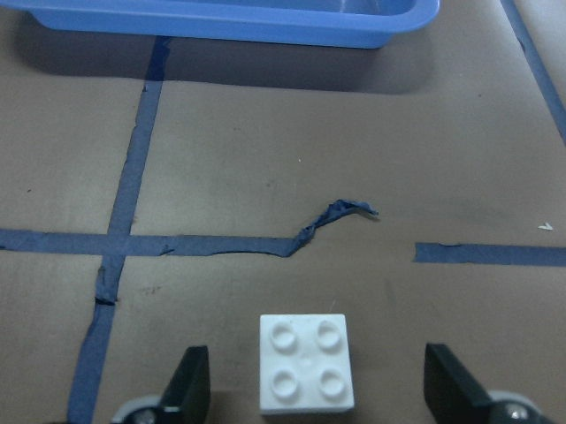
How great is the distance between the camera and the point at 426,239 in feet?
0.636

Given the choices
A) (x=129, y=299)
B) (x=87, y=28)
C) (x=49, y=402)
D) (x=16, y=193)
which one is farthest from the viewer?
(x=87, y=28)

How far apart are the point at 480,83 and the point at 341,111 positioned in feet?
0.308

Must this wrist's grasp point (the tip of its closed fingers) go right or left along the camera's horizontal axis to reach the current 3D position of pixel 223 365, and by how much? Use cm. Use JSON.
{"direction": "left", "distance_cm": 3.6}

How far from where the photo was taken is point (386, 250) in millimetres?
190

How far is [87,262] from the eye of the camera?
0.580 feet

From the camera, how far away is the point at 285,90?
0.237 m

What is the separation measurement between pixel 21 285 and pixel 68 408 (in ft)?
0.182

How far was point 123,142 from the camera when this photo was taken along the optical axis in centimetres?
21.1

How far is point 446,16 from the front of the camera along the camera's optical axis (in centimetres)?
28.7

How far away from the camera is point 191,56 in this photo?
0.806ft

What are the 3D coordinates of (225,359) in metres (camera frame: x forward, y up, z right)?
(0.161, -0.057, -0.023)

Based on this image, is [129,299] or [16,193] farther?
[16,193]

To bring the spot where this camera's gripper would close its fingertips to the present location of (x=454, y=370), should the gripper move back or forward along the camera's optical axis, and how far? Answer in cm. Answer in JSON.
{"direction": "back", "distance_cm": 3.3}

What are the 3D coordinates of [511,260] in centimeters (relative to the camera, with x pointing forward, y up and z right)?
(19.1, -2.2, 10.6)

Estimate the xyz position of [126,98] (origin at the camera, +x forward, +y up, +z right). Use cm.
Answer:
(22.6, 6.2, -8.7)

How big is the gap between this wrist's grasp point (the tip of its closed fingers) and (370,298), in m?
0.037

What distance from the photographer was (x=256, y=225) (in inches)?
7.54

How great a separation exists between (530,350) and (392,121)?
13.1 cm

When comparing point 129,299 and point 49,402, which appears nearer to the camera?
point 49,402

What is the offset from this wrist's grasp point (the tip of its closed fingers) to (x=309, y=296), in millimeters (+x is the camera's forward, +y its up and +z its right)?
(16, 22, -1)

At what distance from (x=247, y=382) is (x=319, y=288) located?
0.158 feet

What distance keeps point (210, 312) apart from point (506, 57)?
246 millimetres

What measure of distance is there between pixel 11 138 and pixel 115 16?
8.3cm

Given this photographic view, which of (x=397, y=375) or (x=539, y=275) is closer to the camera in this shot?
(x=397, y=375)

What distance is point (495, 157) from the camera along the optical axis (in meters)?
0.223

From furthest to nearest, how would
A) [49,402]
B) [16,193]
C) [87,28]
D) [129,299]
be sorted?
[87,28] > [16,193] > [129,299] > [49,402]
